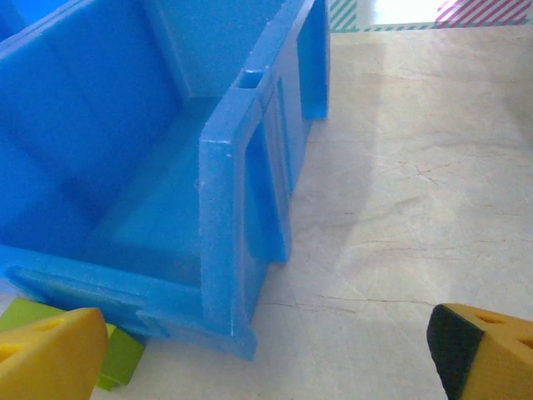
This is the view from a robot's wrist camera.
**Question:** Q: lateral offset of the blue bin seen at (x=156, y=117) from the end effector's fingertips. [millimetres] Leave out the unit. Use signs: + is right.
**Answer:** -92

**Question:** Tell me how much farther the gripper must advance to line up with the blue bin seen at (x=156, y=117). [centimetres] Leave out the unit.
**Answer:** 21

